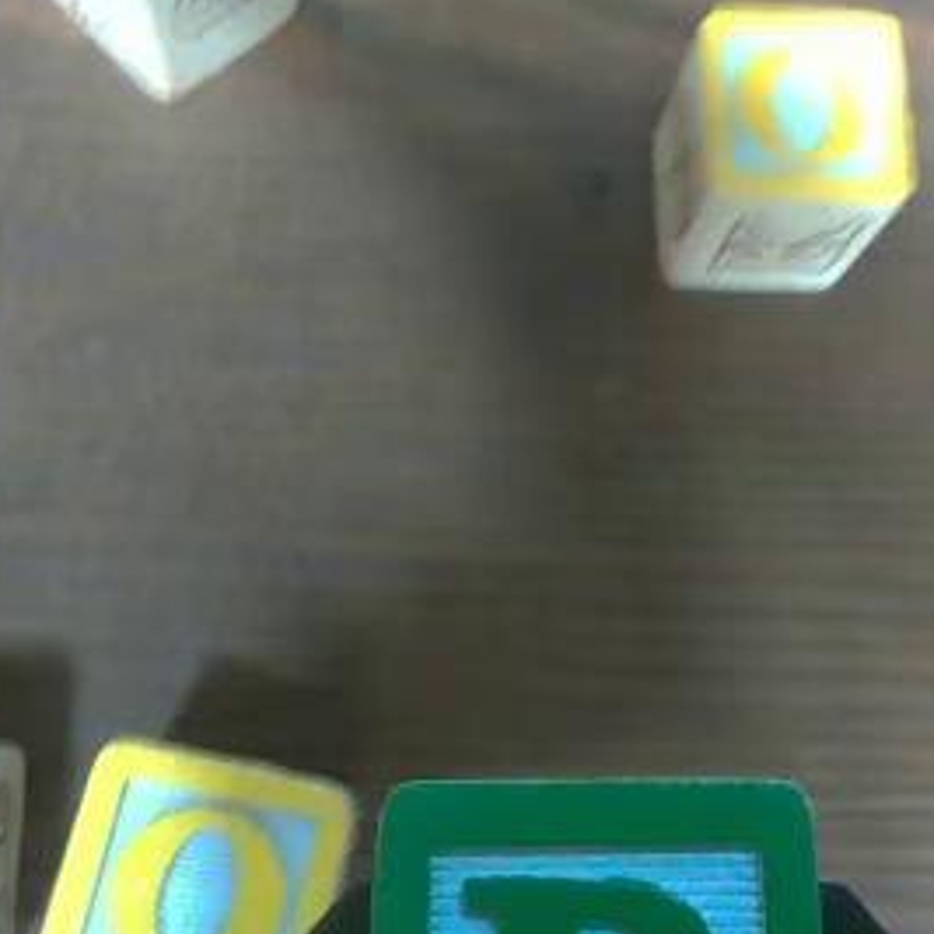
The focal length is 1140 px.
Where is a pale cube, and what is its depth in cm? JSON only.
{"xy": [788, 138], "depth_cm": 16.0}
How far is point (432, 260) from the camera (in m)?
0.180
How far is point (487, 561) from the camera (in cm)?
17.2
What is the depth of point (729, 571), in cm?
17.7
